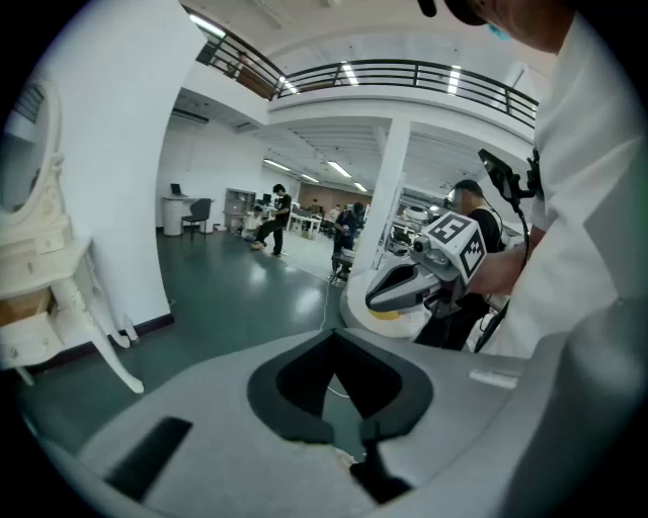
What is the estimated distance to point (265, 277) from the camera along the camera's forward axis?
2004 mm

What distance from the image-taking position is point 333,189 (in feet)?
13.755

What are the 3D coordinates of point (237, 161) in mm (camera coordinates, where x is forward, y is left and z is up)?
(2863, 2065, 2261)

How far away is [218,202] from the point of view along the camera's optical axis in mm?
2864

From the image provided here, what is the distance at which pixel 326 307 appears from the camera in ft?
5.830

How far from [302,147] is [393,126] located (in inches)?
94.65

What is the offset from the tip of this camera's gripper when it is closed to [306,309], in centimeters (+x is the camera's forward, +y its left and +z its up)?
(154.5, 24.5, -50.2)

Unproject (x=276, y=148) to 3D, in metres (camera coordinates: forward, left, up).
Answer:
(3.445, 1.346, 2.977)

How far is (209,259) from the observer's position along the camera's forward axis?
1950mm

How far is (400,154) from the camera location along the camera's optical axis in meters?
1.545

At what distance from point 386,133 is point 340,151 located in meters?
1.578

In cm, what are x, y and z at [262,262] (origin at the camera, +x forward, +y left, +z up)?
(240.3, 106.3, -4.9)

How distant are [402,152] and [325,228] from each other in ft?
10.074

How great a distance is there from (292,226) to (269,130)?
2.544 m

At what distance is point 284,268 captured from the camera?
240.0 cm

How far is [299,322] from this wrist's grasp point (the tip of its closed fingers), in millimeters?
1469

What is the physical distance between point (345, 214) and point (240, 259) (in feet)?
6.175

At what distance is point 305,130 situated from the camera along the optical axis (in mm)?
2562

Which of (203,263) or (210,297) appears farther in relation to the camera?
(203,263)

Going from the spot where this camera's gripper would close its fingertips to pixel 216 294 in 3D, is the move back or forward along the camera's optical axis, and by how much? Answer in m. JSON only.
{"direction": "forward", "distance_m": 1.282}

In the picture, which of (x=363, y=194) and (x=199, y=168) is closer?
(x=199, y=168)

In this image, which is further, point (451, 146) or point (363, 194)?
point (363, 194)

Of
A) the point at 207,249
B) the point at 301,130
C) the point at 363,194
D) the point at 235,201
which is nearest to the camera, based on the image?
the point at 207,249

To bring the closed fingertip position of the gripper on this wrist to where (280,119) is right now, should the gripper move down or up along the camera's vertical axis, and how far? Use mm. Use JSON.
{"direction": "up", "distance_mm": 2530}

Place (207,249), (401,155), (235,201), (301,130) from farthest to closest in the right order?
(235,201) > (301,130) > (207,249) > (401,155)

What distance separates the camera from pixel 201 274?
1590mm

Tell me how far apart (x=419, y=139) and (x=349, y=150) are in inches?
63.93
